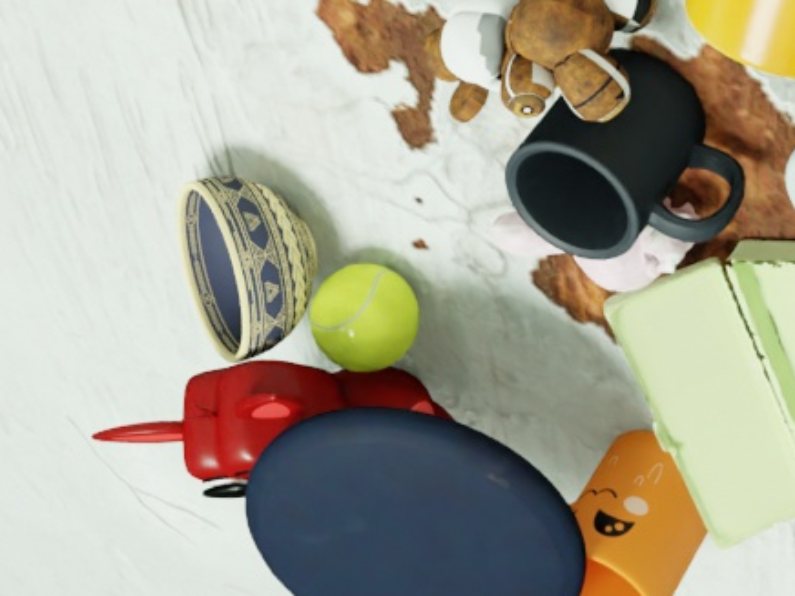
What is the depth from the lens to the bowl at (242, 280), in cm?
101.6
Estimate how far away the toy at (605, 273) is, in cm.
85.8
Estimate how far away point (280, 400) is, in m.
0.964
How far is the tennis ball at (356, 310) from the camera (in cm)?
100.9
